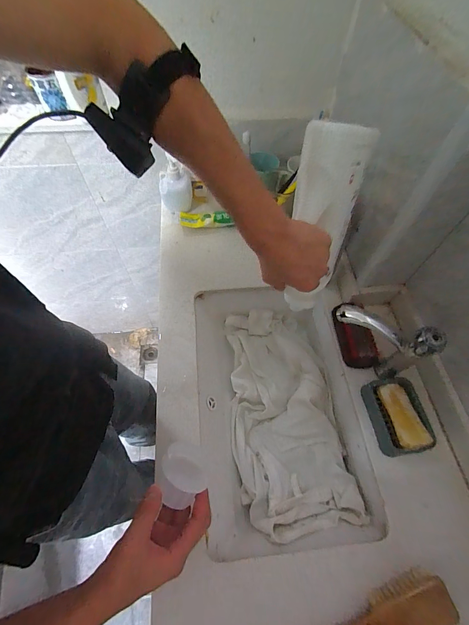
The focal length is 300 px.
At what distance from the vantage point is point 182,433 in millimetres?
477

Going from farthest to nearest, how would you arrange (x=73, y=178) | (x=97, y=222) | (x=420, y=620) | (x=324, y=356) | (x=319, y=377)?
(x=97, y=222)
(x=73, y=178)
(x=324, y=356)
(x=319, y=377)
(x=420, y=620)

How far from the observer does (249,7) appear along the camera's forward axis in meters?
0.514

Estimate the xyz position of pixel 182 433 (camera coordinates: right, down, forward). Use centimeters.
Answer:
(-8.5, 19.5, 47.7)

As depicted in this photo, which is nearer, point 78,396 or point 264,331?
point 78,396

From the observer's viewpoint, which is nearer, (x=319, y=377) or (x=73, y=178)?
(x=319, y=377)

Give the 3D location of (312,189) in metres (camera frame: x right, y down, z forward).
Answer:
(0.096, -0.152, 0.363)

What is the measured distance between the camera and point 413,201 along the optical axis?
0.417 m

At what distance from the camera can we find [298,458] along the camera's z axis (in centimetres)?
54.4

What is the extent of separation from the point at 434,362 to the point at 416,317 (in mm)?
83

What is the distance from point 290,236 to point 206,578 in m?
0.465

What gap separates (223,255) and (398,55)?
0.438 m

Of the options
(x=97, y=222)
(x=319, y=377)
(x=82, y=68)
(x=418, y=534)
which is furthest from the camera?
(x=97, y=222)

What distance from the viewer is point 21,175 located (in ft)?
2.342

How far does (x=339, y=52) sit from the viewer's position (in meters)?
0.588

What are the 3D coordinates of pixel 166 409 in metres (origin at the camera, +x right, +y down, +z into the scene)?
(-0.116, 0.164, 0.502)

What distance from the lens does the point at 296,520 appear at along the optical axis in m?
0.480

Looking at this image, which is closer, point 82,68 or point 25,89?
point 82,68

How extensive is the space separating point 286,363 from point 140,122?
50.3 cm

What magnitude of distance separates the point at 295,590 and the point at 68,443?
0.360 meters

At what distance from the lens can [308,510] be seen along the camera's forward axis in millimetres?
493

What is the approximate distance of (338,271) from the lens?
2.008ft
